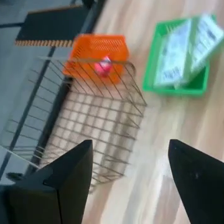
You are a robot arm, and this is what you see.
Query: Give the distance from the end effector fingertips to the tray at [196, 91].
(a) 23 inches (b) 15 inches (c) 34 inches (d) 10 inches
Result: d
